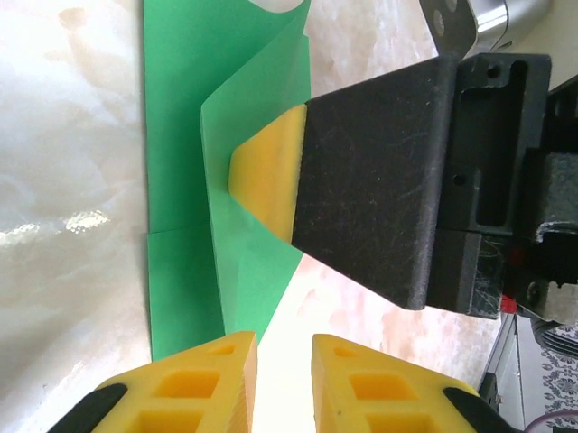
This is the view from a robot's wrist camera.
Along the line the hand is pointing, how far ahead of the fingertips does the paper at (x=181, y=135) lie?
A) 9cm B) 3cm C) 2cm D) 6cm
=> D
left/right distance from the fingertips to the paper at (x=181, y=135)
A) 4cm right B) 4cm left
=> B
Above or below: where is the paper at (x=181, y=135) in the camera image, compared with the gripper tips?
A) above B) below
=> A
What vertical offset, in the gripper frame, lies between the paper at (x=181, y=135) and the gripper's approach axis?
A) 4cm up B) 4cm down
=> A
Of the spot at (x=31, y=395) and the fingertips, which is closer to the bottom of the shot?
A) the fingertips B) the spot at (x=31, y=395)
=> B
